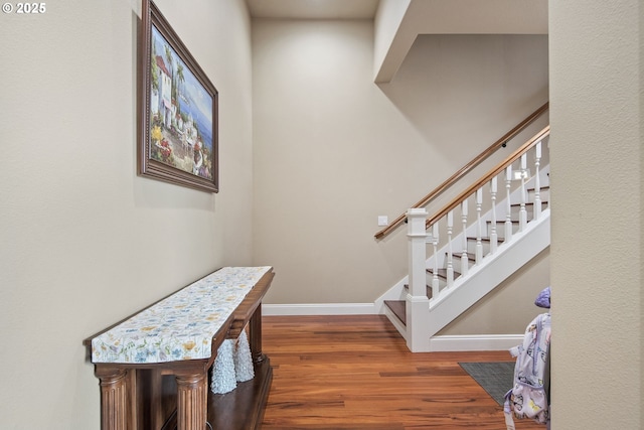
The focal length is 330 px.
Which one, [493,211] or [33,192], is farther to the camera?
[493,211]

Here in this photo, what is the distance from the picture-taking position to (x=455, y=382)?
7.14 feet

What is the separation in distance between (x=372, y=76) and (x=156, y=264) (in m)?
3.20

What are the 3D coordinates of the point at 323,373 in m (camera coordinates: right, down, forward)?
(0.01, 1.09, 2.30)

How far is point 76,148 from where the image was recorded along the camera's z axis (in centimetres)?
92

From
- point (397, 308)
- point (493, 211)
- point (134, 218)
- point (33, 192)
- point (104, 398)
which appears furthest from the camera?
point (397, 308)

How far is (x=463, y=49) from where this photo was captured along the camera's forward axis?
3764 millimetres

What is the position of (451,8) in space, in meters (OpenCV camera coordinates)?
(0.92, -1.46, 2.36)

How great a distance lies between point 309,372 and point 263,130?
253 cm

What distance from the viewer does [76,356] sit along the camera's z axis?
2.97 feet

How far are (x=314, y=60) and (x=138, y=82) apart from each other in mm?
2848

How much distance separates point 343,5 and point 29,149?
3486 millimetres

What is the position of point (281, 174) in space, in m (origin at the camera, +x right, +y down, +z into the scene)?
(-0.46, -0.45, 3.73)

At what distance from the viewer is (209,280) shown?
5.90 feet

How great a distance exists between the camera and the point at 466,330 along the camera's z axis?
107 inches

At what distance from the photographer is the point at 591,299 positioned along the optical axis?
768 millimetres

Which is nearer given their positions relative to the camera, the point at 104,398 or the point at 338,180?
the point at 104,398

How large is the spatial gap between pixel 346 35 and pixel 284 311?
3166 millimetres

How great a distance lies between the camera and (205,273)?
6.53ft

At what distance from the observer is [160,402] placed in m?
1.37

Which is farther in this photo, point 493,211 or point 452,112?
point 452,112

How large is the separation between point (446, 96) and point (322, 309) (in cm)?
278

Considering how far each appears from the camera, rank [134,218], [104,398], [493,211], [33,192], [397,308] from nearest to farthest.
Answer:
1. [33,192]
2. [104,398]
3. [134,218]
4. [493,211]
5. [397,308]
